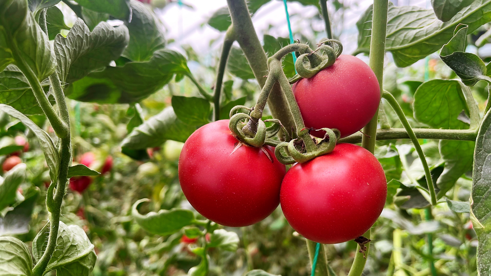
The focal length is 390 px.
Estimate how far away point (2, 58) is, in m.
0.194
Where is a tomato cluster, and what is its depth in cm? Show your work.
Position in the image: (306, 185)
Edge pixels: (190, 201), (375, 111)
Apparent size = √((375 − 190)² + (201 − 111)²) = 206 px
Real size ≈ 12.4 cm
Depth = focal length × real size ÷ apparent size = 390 × 12.4 ÷ 206 = 23.5 cm
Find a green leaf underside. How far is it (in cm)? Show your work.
Position in the image: (129, 80)
Edge pixels: (68, 97), (185, 63)
Apparent size = √((185 − 68)² + (97 − 63)²) = 122 px
Real size ≈ 11.2 cm
Depth = focal length × real size ÷ apparent size = 390 × 11.2 ÷ 122 = 35.8 cm
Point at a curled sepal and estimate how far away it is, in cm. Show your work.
Position in the image: (316, 152)
Edge pixels: (291, 156), (337, 138)
Apparent size = √((337 − 291)² + (156 − 138)²) = 49 px
Real size ≈ 2.9 cm
Depth = focal length × real size ÷ apparent size = 390 × 2.9 ÷ 49 = 23.1 cm
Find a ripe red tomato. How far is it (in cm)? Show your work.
Position in the image: (229, 177)
Edge pixels: (185, 142), (273, 210)
Apparent size = √((273 − 185)² + (210 − 142)²) = 111 px
Real size ≈ 6.9 cm
Depth = focal length × real size ÷ apparent size = 390 × 6.9 ÷ 111 = 24.2 cm
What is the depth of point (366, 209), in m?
0.218
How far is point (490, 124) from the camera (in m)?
0.207
